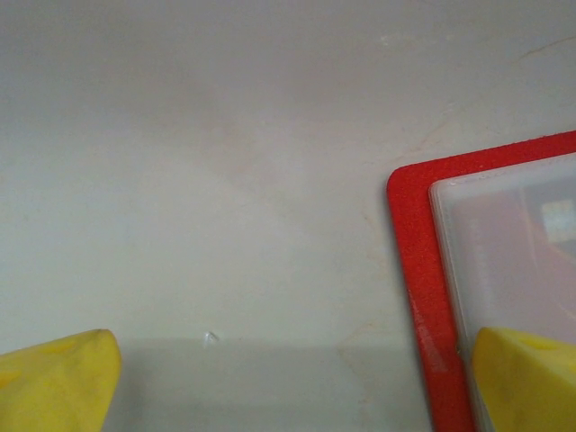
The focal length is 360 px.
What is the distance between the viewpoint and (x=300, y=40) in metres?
0.109

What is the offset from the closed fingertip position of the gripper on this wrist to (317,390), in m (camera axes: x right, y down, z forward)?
(0.007, 0.019, 0.015)

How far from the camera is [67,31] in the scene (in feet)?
0.381

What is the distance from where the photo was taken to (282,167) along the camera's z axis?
110 mm

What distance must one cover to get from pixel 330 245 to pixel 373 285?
0.058ft

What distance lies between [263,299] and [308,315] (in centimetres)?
1.5

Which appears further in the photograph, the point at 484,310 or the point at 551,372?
the point at 484,310

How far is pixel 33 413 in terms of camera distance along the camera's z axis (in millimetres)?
65

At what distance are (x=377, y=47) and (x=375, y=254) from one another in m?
0.063

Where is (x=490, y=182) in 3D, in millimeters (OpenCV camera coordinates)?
(59, -10, 103)

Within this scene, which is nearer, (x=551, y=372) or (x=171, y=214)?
(x=551, y=372)

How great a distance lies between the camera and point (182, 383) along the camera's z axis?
112mm

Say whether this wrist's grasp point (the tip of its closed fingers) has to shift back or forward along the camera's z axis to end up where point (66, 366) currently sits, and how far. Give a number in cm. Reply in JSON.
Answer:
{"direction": "back", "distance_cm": 1.9}

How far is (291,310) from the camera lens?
109 mm

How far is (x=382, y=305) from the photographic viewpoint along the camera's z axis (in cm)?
10.7

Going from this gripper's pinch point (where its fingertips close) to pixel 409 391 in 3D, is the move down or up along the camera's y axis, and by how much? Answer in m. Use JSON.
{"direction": "down", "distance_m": 0.018}

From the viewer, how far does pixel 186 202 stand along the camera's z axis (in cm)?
11.2

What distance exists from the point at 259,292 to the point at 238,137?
49 millimetres

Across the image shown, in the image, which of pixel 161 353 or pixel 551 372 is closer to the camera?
pixel 551 372

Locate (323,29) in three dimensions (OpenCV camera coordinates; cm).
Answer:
(1.1, -5.7, 10.9)

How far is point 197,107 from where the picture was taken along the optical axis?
0.368 feet

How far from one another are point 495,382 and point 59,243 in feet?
0.437

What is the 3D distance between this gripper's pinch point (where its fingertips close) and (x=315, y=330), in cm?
1.6

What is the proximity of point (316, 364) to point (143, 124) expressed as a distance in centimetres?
9.3

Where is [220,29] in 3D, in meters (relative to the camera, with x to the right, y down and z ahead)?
(-0.021, -0.059, 0.111)
